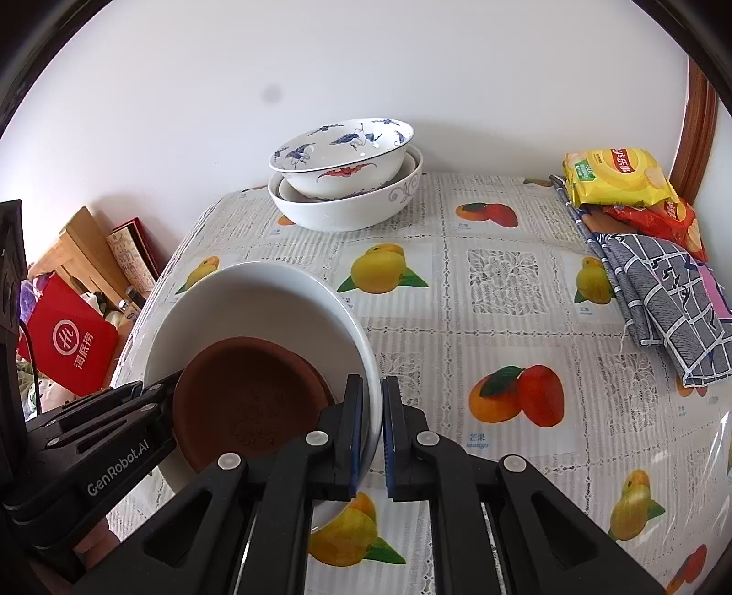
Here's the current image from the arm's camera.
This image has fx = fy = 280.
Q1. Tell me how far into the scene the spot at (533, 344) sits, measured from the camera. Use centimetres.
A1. 22.0 centimetres, roughly.

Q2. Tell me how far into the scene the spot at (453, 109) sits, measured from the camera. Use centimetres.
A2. 33.4 centimetres, roughly.

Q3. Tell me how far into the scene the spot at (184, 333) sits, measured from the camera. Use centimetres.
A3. 12.6 centimetres, roughly.

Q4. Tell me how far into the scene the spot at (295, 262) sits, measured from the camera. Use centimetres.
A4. 32.1 centimetres, roughly.

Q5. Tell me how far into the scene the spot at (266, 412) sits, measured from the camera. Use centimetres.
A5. 11.9 centimetres, roughly.

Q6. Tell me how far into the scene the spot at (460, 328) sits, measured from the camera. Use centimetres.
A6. 24.1 centimetres, roughly.

